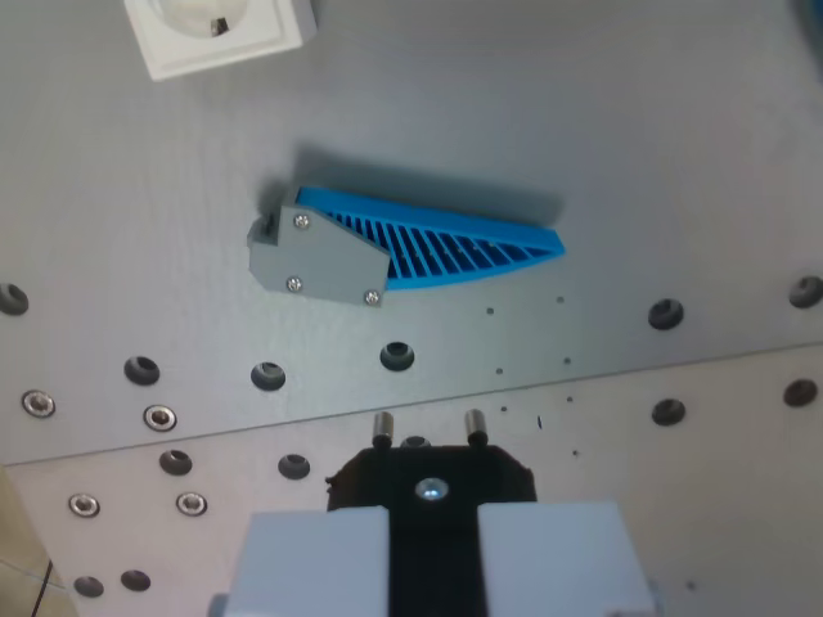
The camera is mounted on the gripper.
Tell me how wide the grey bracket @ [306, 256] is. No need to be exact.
4 cm
